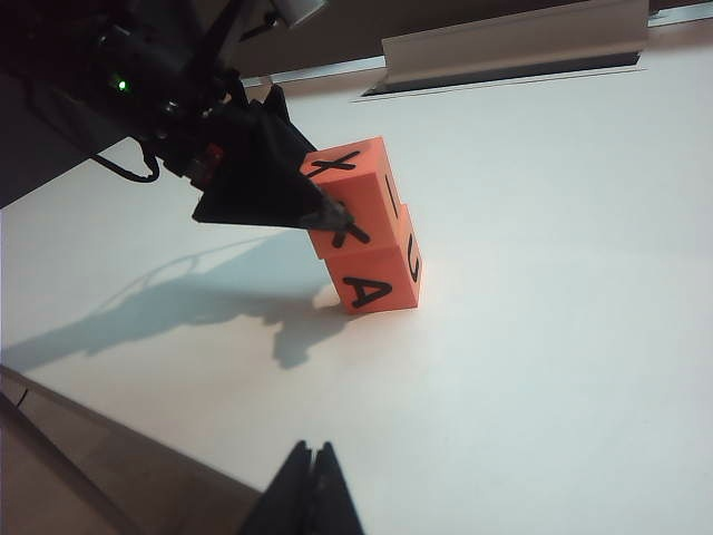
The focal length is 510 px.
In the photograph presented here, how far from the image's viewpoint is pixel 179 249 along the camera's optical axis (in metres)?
0.510

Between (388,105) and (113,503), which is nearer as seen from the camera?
(388,105)

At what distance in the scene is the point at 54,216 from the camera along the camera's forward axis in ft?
2.354

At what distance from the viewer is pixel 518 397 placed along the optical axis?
0.253m

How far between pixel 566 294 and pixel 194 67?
0.795ft

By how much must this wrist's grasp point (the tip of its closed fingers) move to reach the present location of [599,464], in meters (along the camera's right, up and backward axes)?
(0.109, -0.046, -0.119)

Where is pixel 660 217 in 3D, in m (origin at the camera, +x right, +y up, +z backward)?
(0.195, 0.031, -0.334)

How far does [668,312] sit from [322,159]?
21.1cm

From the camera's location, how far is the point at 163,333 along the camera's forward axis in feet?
1.289

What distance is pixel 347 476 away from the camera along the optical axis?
244mm

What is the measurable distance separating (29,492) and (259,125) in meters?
1.428

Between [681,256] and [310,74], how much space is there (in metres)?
0.807

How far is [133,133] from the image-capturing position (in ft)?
0.885

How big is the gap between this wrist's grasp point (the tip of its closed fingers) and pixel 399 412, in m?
0.177

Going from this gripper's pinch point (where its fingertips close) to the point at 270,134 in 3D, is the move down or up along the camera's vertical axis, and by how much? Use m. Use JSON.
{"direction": "up", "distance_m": 0.109}

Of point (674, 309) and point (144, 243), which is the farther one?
point (144, 243)

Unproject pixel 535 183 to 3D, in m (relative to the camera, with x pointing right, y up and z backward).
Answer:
(0.141, 0.068, -0.416)

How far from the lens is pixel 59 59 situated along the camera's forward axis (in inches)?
9.86

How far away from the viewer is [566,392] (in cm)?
24.7

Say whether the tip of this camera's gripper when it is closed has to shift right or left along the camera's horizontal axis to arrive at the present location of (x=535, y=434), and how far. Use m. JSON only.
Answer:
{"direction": "right", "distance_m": 0.088}

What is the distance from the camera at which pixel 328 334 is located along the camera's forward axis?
334mm

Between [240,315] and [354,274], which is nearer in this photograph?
[354,274]

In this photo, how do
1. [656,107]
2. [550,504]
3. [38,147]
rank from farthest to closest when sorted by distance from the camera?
[38,147] → [656,107] → [550,504]

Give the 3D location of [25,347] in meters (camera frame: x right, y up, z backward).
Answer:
(-0.291, -0.070, -0.438)

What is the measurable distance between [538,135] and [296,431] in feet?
1.195

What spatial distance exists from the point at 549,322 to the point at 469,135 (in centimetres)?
29.9

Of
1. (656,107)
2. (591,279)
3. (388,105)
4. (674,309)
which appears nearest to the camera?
(674,309)
